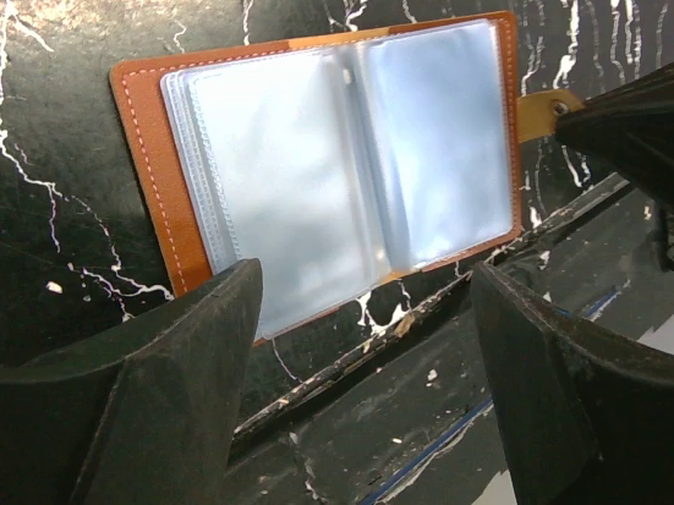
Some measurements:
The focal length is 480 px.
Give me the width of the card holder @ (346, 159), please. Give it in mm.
101 mm.
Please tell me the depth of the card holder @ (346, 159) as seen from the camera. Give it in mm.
182 mm.
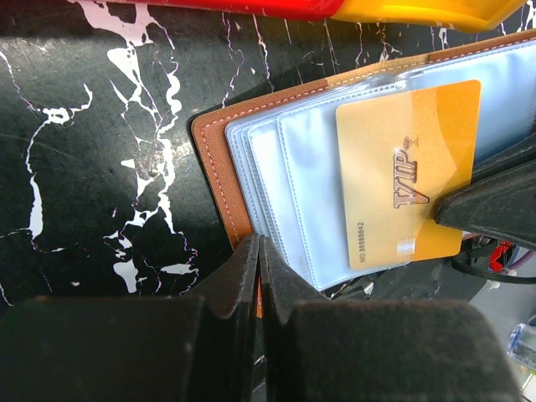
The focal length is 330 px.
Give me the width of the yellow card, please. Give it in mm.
54 mm.
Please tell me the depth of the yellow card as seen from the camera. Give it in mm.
130 mm.
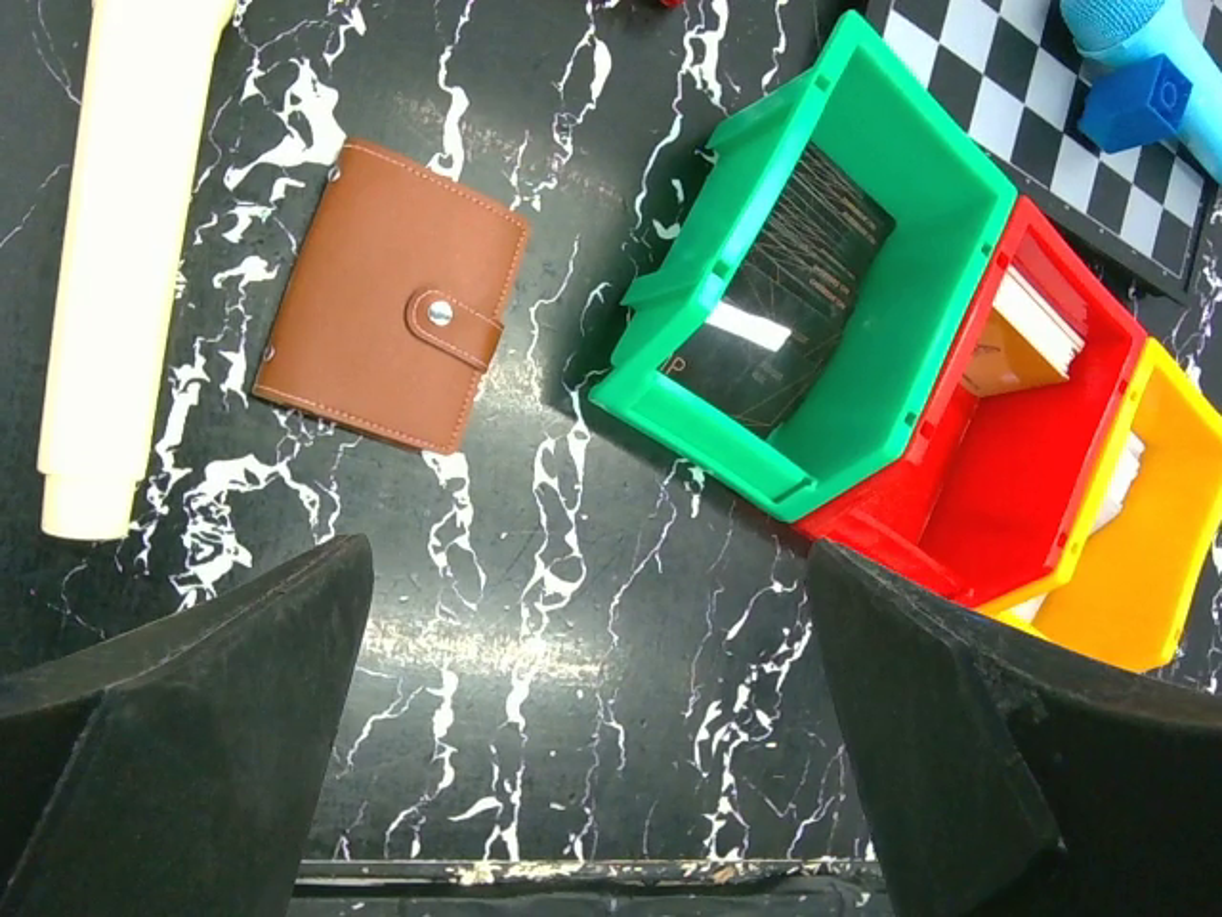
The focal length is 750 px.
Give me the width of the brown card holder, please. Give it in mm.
81 mm.
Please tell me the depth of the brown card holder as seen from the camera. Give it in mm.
288 mm.
